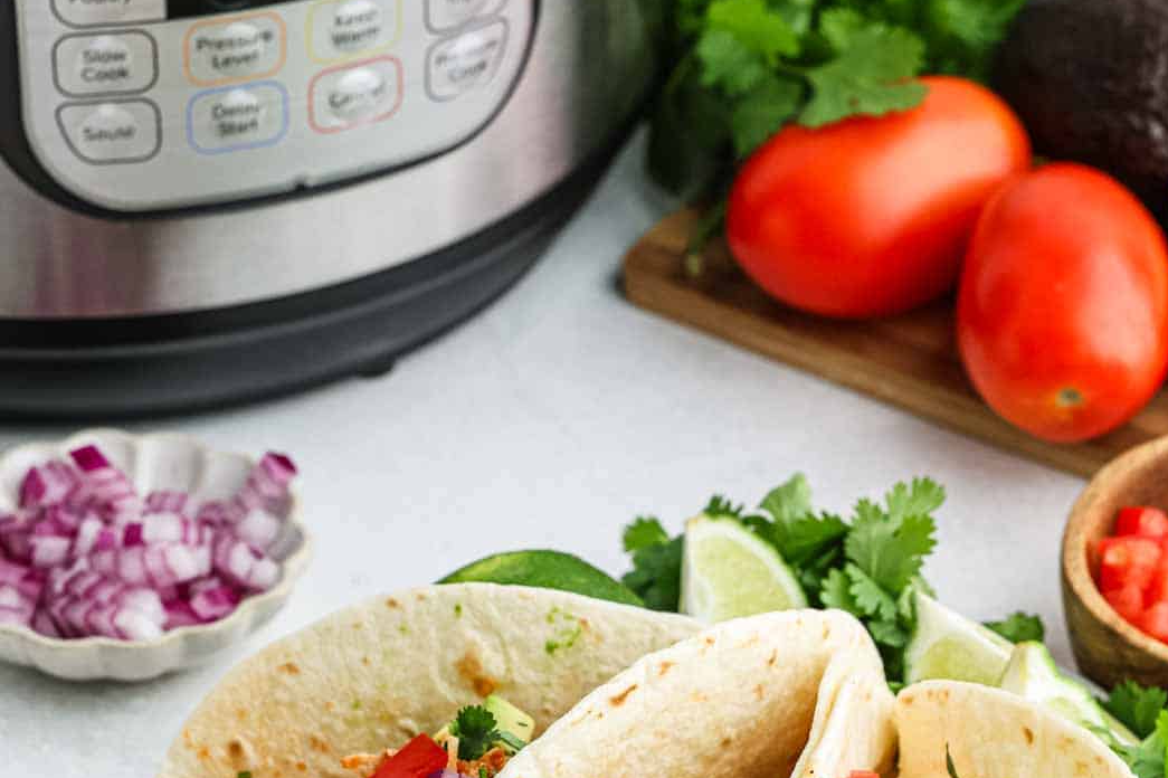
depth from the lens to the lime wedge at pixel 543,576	85 centimetres
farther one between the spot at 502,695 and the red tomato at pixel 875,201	the red tomato at pixel 875,201
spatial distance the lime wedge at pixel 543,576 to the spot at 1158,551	15 centimetres
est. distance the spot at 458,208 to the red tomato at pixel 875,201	12 centimetres
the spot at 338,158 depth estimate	93 centimetres
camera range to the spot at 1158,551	88 centimetres
